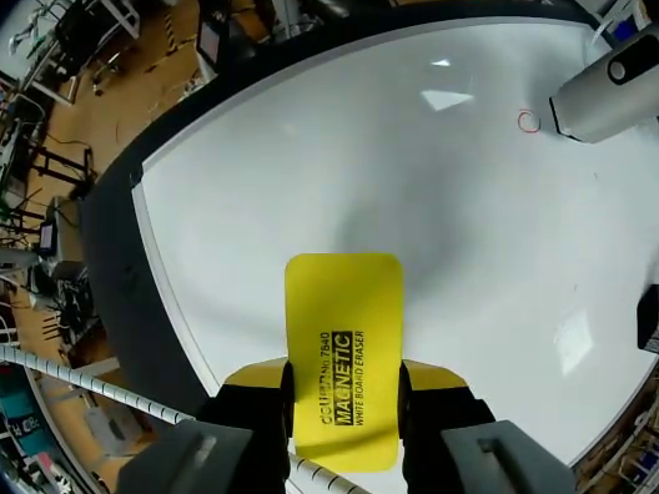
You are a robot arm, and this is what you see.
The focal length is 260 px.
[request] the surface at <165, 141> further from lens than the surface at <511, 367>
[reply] yes
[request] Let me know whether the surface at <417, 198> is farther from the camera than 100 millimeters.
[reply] yes
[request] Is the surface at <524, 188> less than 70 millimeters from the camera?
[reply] no
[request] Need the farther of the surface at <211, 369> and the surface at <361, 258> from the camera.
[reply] the surface at <211, 369>
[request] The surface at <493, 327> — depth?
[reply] 173 millimeters
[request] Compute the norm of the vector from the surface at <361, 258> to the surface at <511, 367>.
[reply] 183 millimeters
